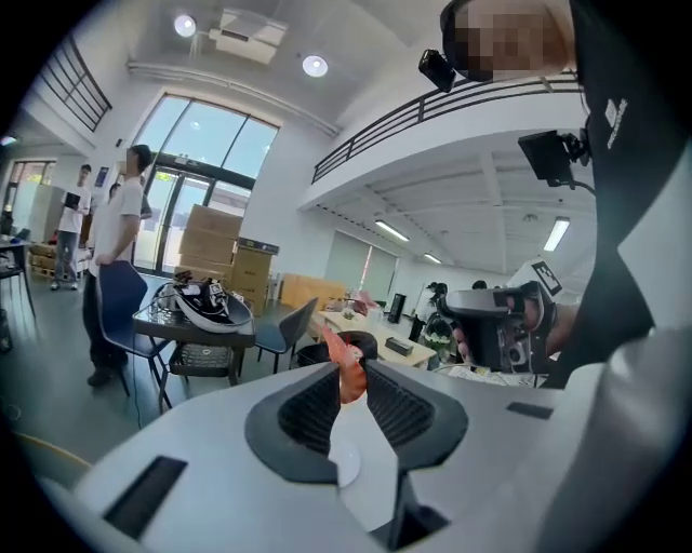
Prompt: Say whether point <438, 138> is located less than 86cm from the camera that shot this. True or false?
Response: false

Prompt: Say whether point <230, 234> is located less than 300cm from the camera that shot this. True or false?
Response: true

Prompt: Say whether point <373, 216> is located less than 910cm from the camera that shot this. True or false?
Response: true

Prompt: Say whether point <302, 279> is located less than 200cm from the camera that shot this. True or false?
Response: false

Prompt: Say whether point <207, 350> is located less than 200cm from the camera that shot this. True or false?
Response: true

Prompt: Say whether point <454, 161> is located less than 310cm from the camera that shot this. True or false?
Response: true

